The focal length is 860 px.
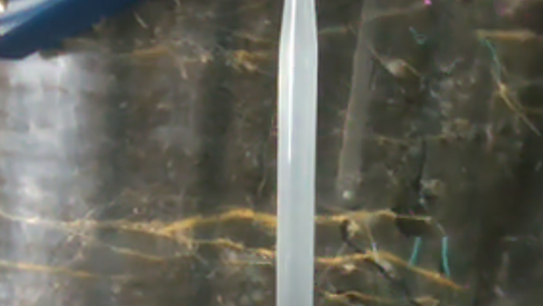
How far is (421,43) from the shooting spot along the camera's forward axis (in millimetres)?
313

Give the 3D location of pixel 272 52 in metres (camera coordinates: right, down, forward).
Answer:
(0.000, -0.038, 0.325)

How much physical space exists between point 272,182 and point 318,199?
0.019 meters

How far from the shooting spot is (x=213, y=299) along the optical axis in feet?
1.131

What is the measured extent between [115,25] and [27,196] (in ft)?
0.256

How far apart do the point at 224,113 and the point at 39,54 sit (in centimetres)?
7.8

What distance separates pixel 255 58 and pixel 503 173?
0.102 metres

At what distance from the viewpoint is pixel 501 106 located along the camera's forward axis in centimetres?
31.1

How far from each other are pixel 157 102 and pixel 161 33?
0.027 metres

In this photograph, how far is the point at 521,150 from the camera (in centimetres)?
31.3

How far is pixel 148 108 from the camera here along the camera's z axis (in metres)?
0.338

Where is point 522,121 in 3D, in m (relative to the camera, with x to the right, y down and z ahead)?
(0.092, -0.011, 0.311)

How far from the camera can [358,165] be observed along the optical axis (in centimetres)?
32.5

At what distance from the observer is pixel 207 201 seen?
339 millimetres

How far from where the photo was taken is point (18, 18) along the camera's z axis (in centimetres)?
28.9

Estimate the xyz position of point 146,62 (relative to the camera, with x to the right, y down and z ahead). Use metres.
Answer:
(-0.048, -0.035, 0.335)

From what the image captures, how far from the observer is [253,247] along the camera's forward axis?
33.8 centimetres

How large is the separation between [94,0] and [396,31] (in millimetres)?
109
